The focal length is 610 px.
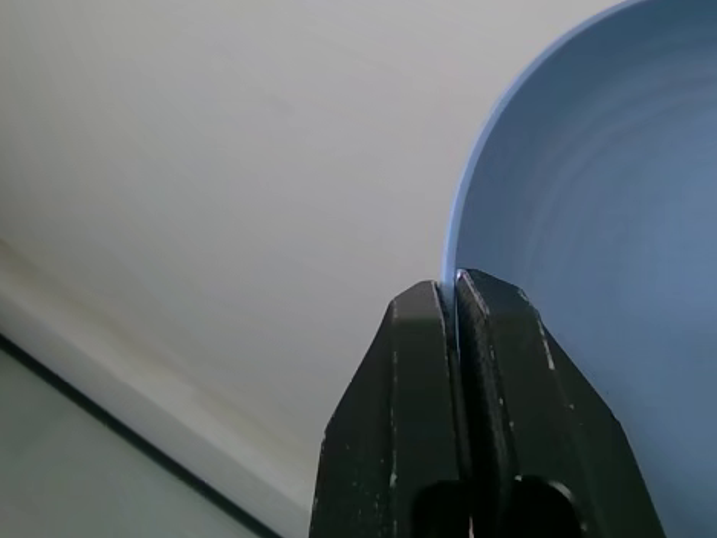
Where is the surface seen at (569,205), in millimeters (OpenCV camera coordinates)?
(47, -14, 131)

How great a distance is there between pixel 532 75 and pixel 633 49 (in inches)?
1.17

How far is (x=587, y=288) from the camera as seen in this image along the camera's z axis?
0.425 feet

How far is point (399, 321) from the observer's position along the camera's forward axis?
7.9 centimetres

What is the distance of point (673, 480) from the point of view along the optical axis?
0.111m

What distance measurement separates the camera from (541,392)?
68 mm

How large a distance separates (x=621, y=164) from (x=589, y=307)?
0.034m

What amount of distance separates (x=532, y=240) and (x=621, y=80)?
43 millimetres

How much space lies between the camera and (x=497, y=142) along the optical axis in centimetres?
12.0

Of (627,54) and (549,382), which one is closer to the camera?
(549,382)

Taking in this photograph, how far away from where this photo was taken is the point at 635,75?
13.3cm

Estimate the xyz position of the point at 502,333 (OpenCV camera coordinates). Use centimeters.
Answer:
(1.8, 0.8, 7.7)

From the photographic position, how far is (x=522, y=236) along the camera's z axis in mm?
128

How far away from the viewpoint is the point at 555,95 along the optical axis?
0.128 meters

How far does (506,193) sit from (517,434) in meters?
0.070

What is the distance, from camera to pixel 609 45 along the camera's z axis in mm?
130

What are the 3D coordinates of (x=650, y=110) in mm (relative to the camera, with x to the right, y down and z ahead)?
(68, -37, 135)

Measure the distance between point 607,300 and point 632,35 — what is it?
60 mm

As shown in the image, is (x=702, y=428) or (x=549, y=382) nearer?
(x=549, y=382)
